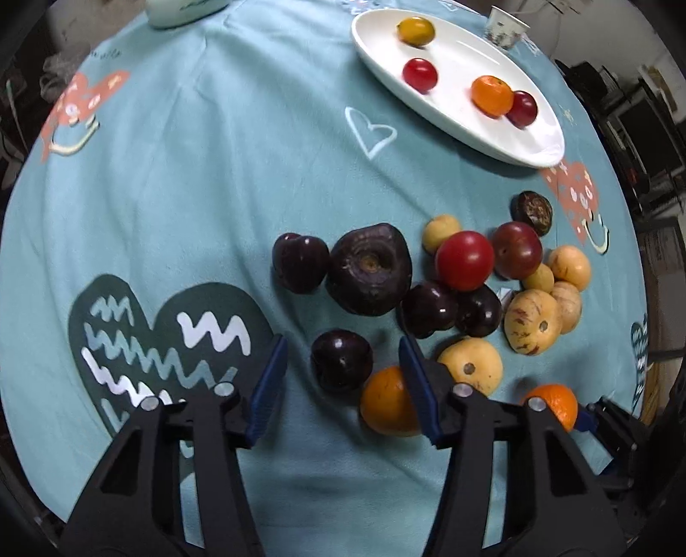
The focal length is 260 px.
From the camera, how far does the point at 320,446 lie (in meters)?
0.119

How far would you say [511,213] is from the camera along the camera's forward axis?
17.8 cm

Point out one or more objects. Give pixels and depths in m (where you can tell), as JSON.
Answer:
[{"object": "held mandarin", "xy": [553, 403]}, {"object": "orange tomato", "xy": [386, 403], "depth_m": 0.107}, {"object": "paper cup", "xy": [506, 30]}, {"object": "dark plum", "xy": [340, 360], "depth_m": 0.117}]

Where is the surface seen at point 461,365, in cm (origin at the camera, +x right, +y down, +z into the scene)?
(6.1, 4.8, 12.0)

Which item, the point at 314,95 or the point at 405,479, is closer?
the point at 405,479

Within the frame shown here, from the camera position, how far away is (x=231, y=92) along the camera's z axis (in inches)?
6.25

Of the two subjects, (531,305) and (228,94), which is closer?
(531,305)

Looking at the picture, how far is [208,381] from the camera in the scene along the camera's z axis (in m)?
0.116

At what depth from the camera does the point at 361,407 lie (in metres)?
0.117

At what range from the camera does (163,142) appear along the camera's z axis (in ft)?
0.462

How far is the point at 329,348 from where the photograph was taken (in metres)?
0.119

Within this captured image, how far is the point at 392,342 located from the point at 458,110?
206mm

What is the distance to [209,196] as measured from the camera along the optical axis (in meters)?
0.139

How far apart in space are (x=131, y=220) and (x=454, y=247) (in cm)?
19.1

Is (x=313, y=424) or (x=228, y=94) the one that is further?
(x=228, y=94)

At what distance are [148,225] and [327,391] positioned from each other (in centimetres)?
14.4

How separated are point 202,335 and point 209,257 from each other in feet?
0.141

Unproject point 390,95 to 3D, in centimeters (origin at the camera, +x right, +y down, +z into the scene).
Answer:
(4.0, -14.9, 18.4)
